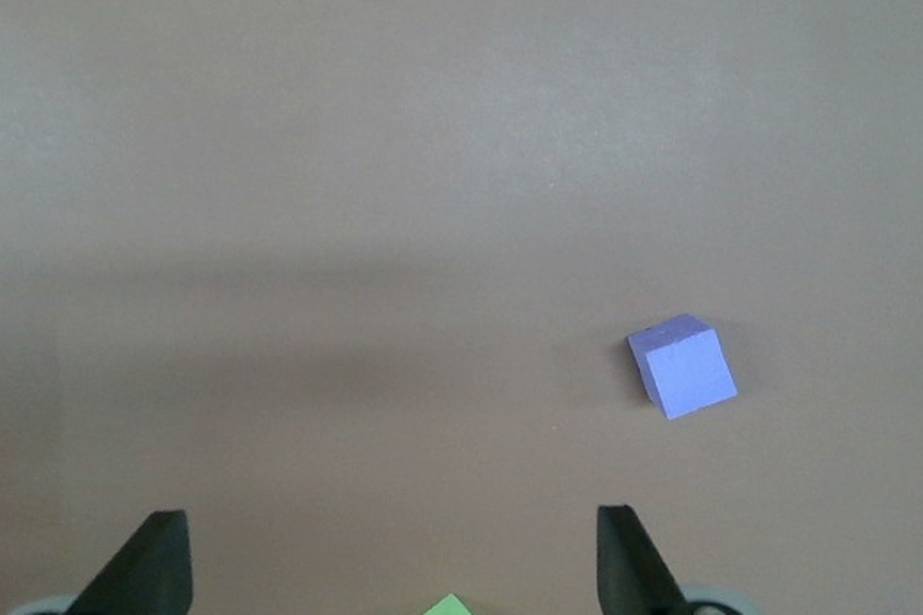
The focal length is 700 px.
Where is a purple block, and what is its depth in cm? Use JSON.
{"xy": [685, 375], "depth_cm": 55.0}
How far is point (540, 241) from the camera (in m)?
0.596
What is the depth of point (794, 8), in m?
0.566
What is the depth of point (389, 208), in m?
0.596
